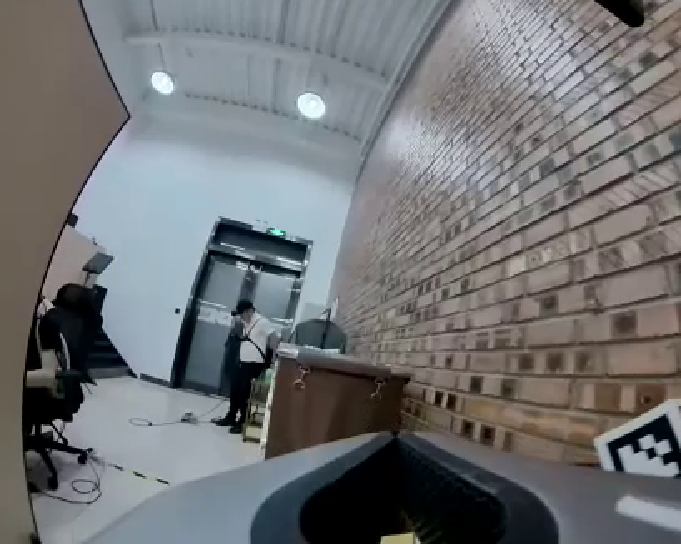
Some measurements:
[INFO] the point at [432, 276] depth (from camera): 103 cm
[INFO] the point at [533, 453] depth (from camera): 33 cm
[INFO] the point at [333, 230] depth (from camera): 517 cm
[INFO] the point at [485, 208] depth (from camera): 78 cm
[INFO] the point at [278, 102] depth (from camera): 520 cm
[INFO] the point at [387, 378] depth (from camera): 73 cm
